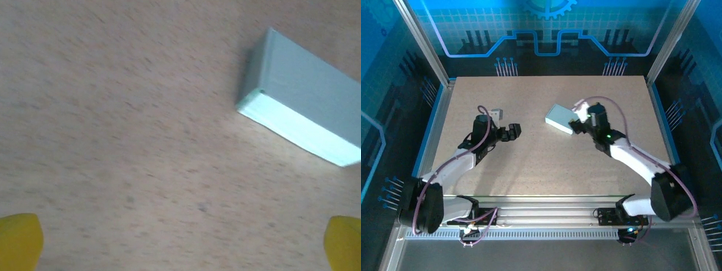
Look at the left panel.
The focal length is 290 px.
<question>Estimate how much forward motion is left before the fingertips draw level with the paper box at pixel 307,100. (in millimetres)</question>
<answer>It's 214mm.</answer>
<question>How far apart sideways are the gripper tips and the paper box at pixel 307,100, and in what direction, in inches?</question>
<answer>5.1in right, roughly.</answer>
